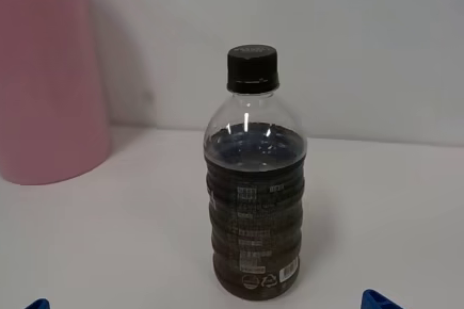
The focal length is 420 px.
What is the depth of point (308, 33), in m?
0.477
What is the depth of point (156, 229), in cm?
40.6
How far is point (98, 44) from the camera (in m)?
0.552
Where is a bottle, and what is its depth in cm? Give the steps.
Position in the image: (255, 156)
Opposite edges: (207, 172), (303, 172)
Apparent size = 303 - 207 = 96 px
Actual size: about 6.3 cm
Depth = focal length * actual size / apparent size = 420 * 6.3 / 96 = 27.6 cm
